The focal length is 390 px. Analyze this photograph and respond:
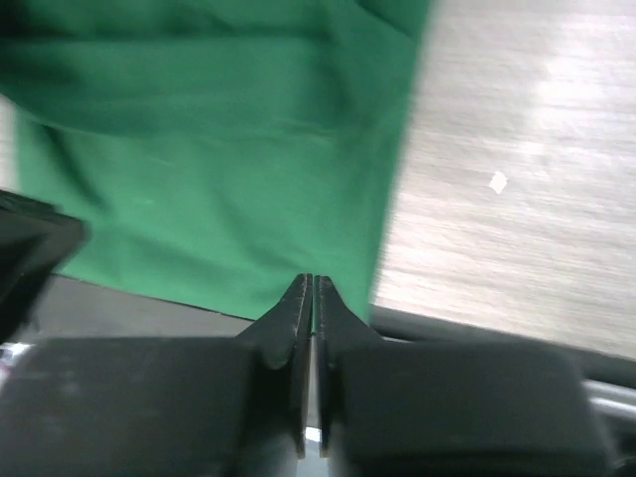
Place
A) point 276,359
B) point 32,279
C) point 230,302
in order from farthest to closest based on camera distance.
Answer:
1. point 230,302
2. point 32,279
3. point 276,359

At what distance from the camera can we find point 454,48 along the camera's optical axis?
0.575ft

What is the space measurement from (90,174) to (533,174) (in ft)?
0.858

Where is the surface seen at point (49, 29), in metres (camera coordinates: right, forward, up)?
(-0.137, 0.195, 0.106)

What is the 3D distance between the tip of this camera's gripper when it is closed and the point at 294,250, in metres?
0.091

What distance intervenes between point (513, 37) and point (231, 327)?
256 millimetres

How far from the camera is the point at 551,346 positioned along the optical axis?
23.9cm

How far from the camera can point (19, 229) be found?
154 millimetres

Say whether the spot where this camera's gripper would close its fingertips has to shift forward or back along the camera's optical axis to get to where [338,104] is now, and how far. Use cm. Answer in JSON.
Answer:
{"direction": "forward", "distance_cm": 3.6}

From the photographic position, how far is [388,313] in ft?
0.852

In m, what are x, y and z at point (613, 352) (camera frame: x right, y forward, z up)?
(0.176, 0.230, -0.068)

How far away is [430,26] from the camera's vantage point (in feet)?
0.568

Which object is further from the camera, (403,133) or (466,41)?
(403,133)

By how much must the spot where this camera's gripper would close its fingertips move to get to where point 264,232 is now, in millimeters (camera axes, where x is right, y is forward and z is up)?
(-30, 87, 22)

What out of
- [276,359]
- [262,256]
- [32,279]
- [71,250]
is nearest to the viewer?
[276,359]

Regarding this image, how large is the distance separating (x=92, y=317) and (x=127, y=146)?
0.186 m

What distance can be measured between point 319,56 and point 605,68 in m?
0.123

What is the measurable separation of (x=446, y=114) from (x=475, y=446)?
18.5cm

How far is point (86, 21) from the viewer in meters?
0.190

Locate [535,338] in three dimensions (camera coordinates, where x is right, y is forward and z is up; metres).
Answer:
(0.134, 0.240, -0.062)

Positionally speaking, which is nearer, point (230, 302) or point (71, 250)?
point (71, 250)

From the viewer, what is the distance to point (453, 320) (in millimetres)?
249

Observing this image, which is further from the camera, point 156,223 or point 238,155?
point 156,223

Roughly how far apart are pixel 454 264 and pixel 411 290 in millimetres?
32

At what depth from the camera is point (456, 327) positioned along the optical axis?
9.87 inches

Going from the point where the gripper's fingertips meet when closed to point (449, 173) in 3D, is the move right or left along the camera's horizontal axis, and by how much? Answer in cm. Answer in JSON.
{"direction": "right", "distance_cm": 7.1}

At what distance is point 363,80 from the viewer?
0.179m
